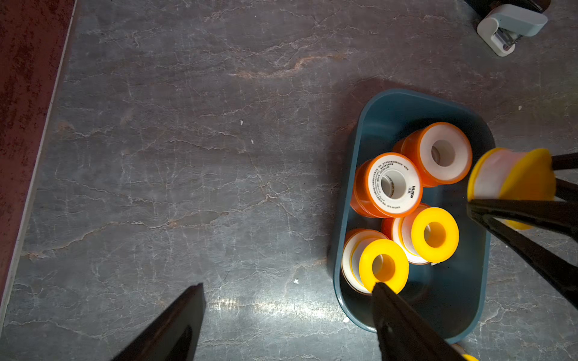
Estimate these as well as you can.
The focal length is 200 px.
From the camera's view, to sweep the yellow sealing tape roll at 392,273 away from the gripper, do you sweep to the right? yes
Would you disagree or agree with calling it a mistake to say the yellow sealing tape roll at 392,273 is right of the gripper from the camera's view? disagree
